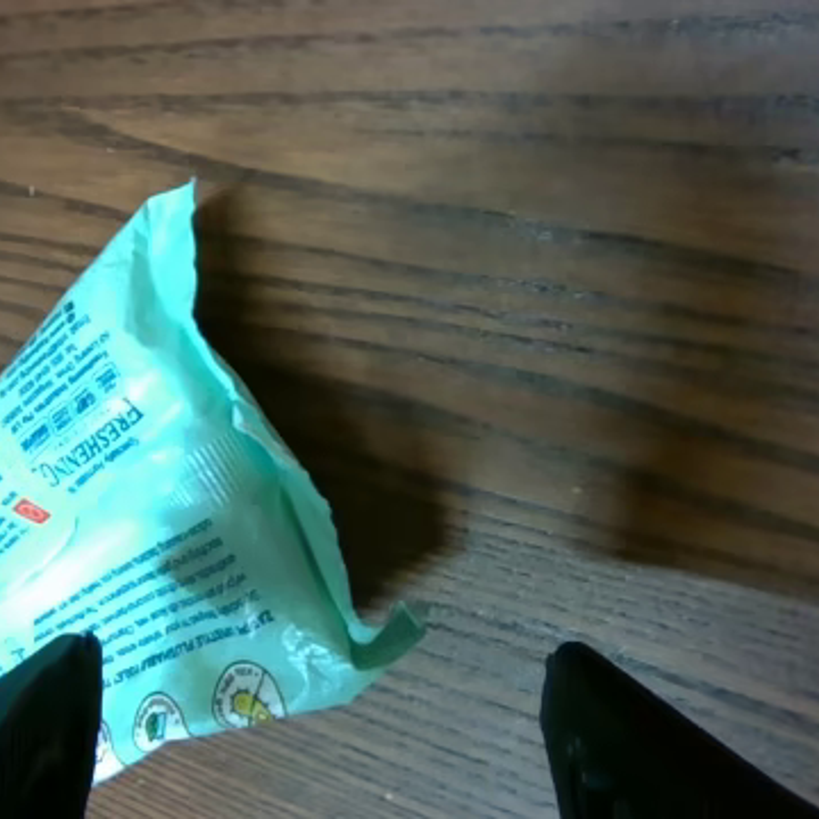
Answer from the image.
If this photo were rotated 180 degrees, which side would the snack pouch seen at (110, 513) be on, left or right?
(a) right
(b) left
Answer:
a
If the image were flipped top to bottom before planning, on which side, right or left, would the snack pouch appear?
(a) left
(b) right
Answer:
a
